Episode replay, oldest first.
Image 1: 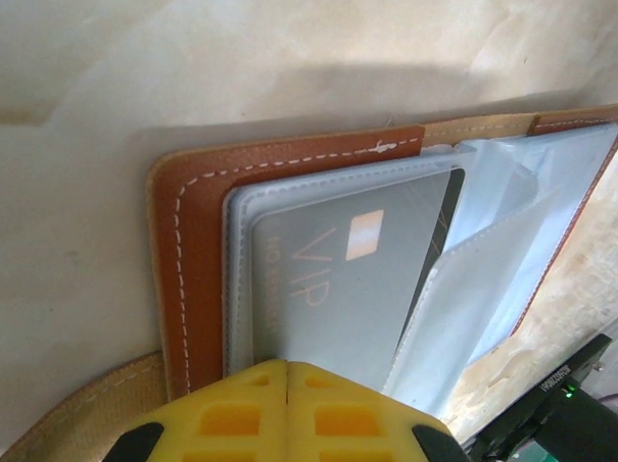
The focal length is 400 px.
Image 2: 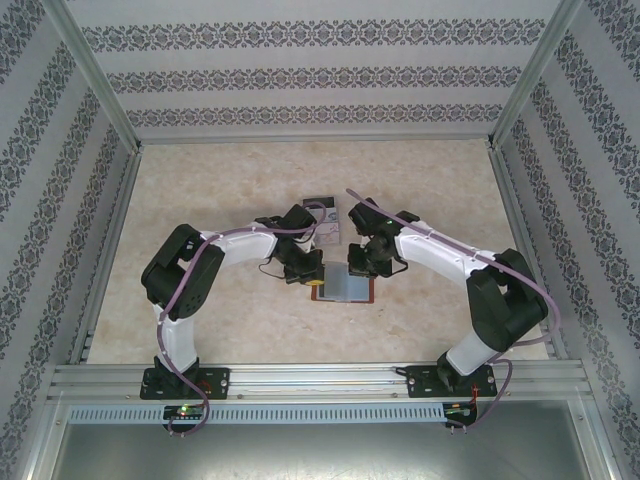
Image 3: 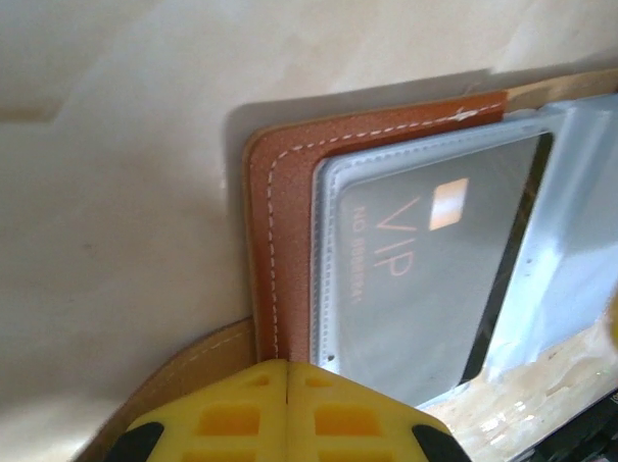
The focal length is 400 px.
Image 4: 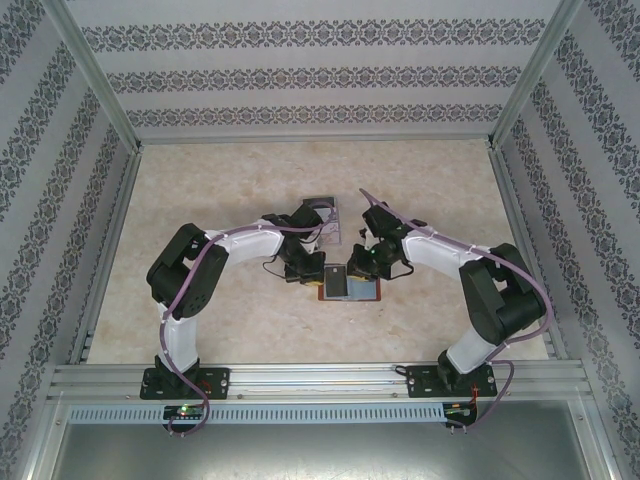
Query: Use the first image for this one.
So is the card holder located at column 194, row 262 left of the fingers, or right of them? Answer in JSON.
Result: {"result": "left"}
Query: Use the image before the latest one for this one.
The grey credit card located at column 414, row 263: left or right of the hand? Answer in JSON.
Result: {"result": "right"}
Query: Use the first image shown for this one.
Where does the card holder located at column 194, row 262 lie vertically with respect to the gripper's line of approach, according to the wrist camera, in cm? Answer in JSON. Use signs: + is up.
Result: {"up_cm": 3.7}
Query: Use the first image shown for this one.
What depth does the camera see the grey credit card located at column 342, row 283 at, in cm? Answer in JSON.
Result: {"result_cm": 9.0}
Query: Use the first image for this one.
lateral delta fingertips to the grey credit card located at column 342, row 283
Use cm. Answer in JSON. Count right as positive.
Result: {"right_cm": 1.2}
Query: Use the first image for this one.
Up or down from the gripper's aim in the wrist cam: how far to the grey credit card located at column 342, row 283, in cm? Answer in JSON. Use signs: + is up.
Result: {"up_cm": 2.3}
